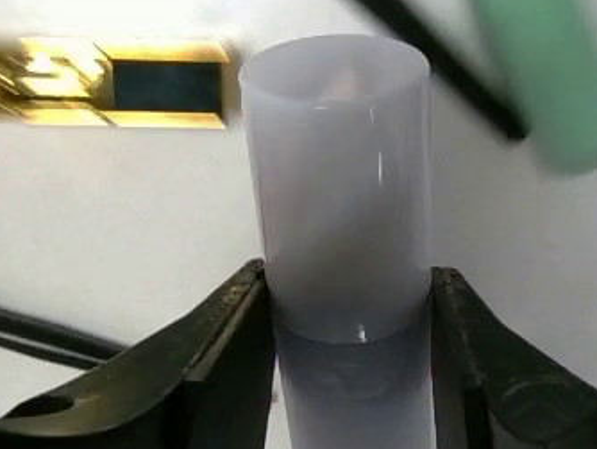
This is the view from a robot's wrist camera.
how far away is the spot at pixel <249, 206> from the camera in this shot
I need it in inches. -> 9.7 in
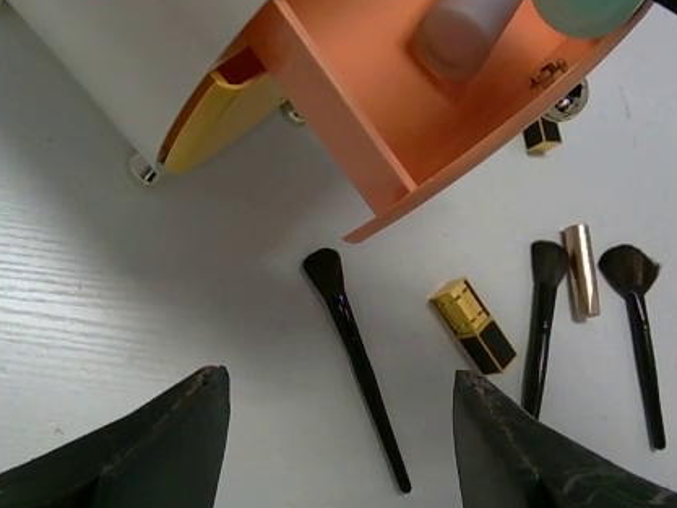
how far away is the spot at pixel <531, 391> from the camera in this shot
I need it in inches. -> 19.2 in
